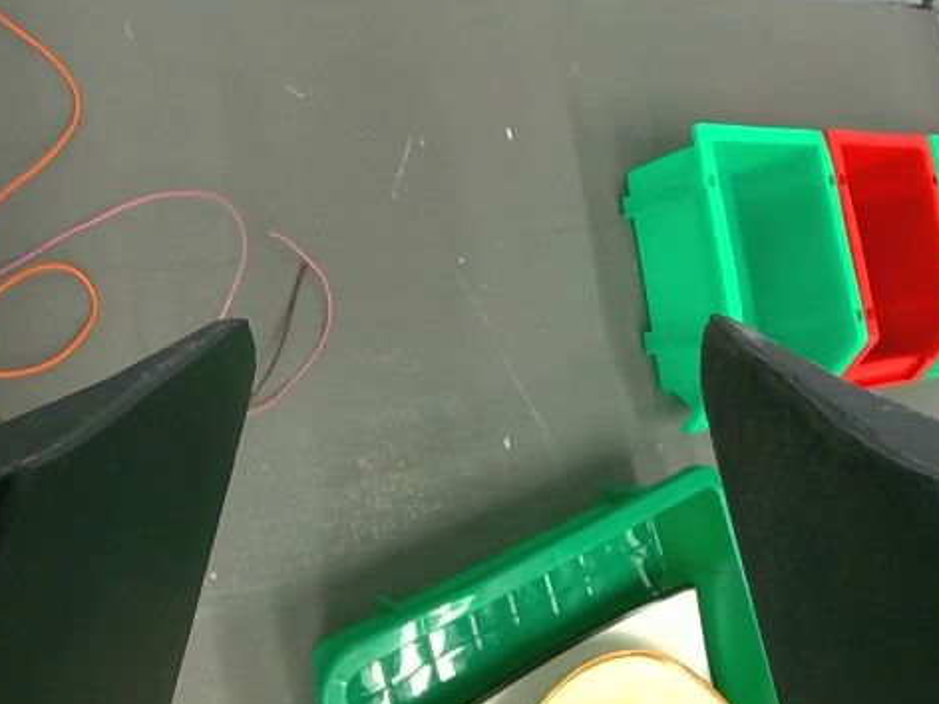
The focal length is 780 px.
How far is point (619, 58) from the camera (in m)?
0.546
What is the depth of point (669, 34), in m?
0.578
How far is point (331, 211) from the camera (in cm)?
41.8
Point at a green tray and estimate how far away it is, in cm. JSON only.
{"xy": [766, 245], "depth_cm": 54.5}
